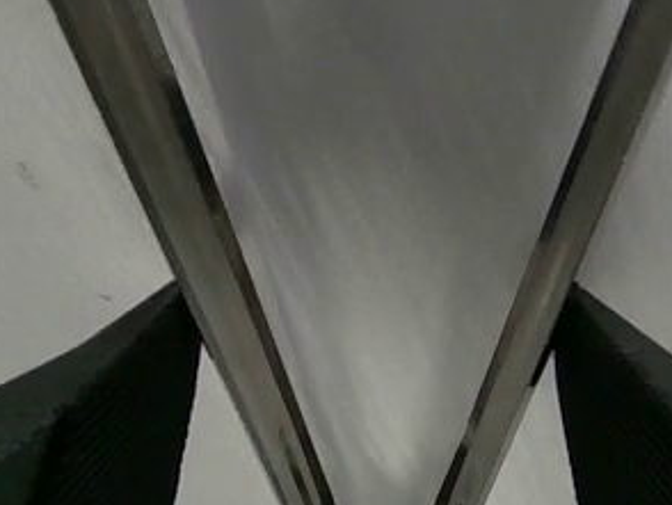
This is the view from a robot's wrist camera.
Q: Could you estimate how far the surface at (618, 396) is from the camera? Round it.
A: 11 cm
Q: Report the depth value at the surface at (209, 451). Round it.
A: 19 cm
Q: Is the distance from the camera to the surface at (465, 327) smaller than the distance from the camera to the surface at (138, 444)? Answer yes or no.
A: No
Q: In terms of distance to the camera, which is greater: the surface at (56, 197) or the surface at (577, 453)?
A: The surface at (56, 197)
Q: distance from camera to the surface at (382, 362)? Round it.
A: 17 cm
